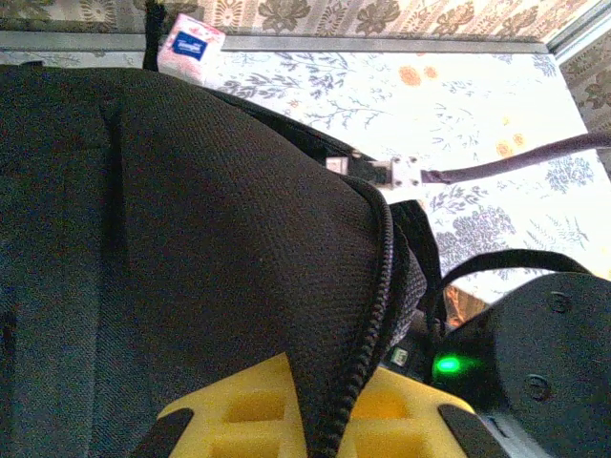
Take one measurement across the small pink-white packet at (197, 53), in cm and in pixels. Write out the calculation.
Physical size ~ 5.6 cm
Edges: (165, 40), (215, 61)
Size in pixels = sqrt((215 - 165)**2 + (61 - 40)**2) = 54 px
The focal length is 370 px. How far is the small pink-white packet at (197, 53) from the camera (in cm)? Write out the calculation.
Depth = focal length * physical size / size in pixels = 370 * 5.6 / 54 = 38.4 cm
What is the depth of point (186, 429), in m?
0.059
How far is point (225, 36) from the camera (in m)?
0.458
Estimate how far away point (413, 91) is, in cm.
53.3
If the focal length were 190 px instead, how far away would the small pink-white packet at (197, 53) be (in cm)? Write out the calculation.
Depth = focal length * physical size / size in pixels = 190 * 5.6 / 54 = 19.7 cm
